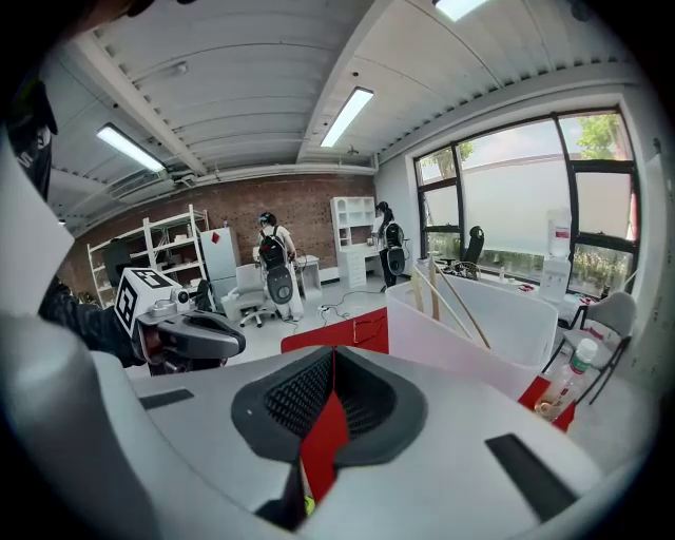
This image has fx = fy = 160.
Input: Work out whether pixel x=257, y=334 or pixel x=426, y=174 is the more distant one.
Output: Pixel x=426, y=174.
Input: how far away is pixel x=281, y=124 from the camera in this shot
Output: 187 centimeters.
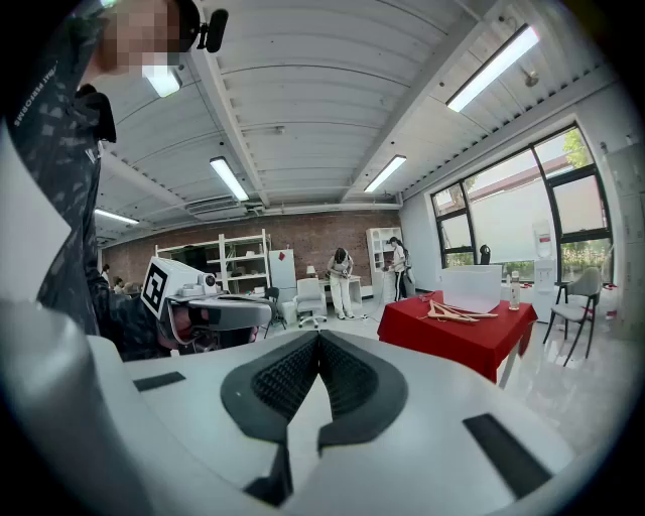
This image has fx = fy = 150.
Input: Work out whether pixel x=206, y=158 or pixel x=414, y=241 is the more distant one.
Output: Pixel x=414, y=241.
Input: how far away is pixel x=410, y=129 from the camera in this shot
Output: 167 centimeters.
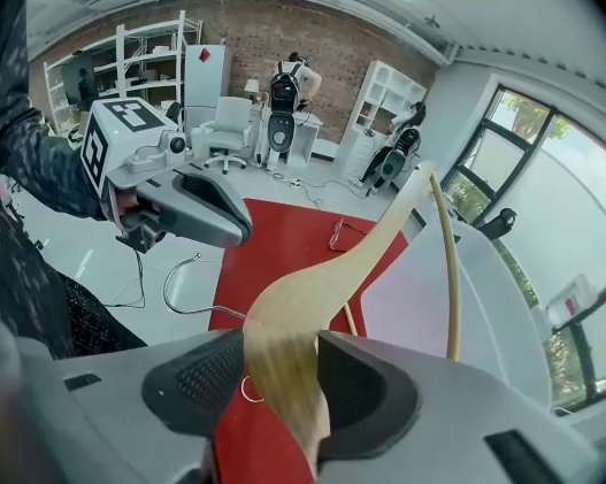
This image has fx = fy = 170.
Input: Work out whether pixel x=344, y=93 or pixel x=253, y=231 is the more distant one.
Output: Pixel x=344, y=93.
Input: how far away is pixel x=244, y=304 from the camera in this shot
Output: 31 centimeters.
